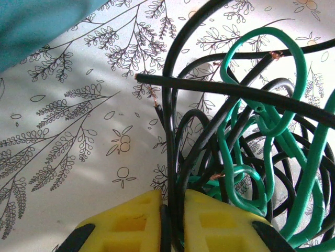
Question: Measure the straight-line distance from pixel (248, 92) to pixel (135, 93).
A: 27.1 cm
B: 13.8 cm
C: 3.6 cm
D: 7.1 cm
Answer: D: 7.1 cm

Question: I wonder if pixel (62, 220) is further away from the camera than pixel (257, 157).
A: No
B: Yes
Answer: A: No

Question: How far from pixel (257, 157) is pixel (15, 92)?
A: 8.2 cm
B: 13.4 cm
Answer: B: 13.4 cm

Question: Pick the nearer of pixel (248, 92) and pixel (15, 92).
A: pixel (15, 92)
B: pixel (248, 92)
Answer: B: pixel (248, 92)

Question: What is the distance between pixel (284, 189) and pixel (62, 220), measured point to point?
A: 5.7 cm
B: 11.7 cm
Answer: B: 11.7 cm

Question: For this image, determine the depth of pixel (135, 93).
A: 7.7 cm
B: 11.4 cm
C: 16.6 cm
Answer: B: 11.4 cm

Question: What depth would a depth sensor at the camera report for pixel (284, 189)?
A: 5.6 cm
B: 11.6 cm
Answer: B: 11.6 cm

